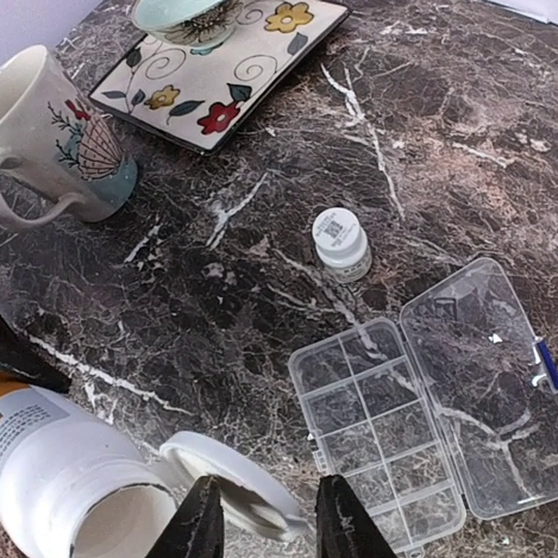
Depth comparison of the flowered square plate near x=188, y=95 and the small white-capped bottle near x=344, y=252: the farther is the flowered square plate.
